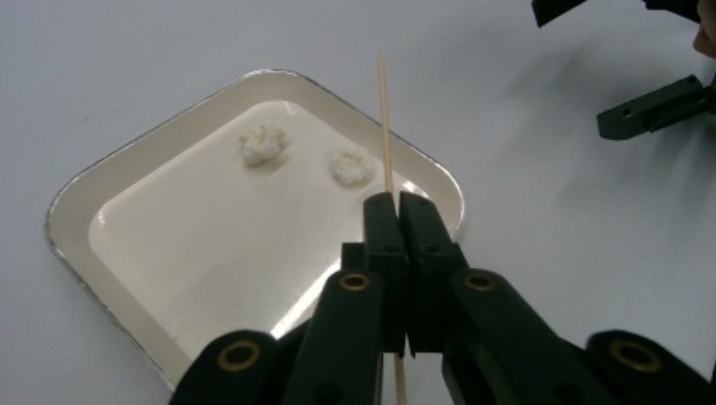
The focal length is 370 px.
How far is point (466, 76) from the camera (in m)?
0.26
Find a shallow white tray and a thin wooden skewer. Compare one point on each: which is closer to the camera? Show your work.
Shallow white tray: pixel (198, 238), depth ≈ 17.6 cm
Thin wooden skewer: pixel (380, 58), depth ≈ 26.1 cm
Depths: 17.6 < 26.1
Closer to the camera: shallow white tray
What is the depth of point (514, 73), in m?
0.27
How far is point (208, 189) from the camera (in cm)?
19.1
